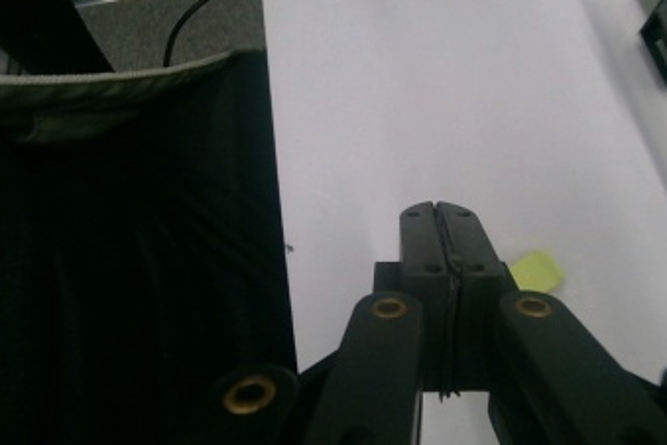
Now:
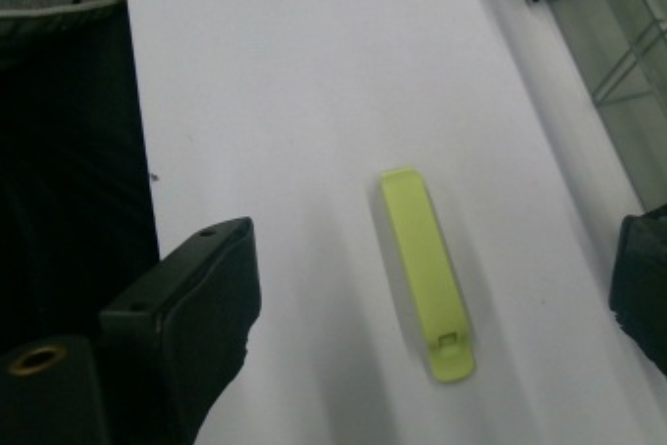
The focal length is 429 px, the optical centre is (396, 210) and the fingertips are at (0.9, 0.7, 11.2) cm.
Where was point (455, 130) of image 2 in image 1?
[586, 218]
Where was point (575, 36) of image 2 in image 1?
out of view
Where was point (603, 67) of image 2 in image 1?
out of view
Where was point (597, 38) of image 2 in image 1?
out of view
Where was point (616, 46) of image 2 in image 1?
out of view
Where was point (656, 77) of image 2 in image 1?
out of view
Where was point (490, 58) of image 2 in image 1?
[622, 142]
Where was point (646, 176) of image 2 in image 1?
out of view
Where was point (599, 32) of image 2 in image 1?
out of view
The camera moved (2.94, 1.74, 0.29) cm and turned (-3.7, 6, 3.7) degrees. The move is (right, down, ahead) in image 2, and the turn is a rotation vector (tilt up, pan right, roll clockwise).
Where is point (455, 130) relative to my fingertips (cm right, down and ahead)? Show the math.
Match in image 1: (586, 218)
Lens distortion: small
Without the rotation = (586, 218) rotated by (3.7, -6, -3.7) degrees = (534, 180)
Disparity in x = 534 − 455 = 79 px
Pixels from centre = 534 − 396 = 138 px
Depth = (focal length × move right − pixels from centre × move ahead) ÷ disparity = (429 × 2.94 − 138 × 0.29) ÷ 79 = (1261.26 − 40.02) ÷ 79 = 1221.24 ÷ 79 = 15.5 cm
Right of the camera = (x − centre x) × depth ÷ focal length = (455 − 396) × 15.5 ÷ 429 = 2.1 cm
Down from the camera = (y − centre y) × depth ÷ focal length = (130 − 210) × 15.5 ÷ 429 = -2.9 cm
From the fingertips = (right, down, depth) − fingertips = (2.1, -2.9, 15.5) − (0.9, 0.7, 11.2) = (1.2, -3.6, 4.3) cm
Between the fingers? no
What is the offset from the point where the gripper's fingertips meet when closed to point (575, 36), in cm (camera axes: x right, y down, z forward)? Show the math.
Match in image 1: out of view, so can't triangulate
Depth ≈ 15.5 cm
Right of the camera = (x − centre x) × depth ÷ focal length = (575 − 396) × 15.5 ÷ 429 = 6.5 cm
Down from the camera = (y − centre y) × depth ÷ focal length = (36 − 210) × 15.5 ÷ 429 = -6.3 cm
From the fingertips = (right, down, depth) − fingertips = (6.5, -6.3, 15.5) − (0.9, 0.7, 11.2) = (5.6, -7.0, 4.3) cm
Between the fingers? no
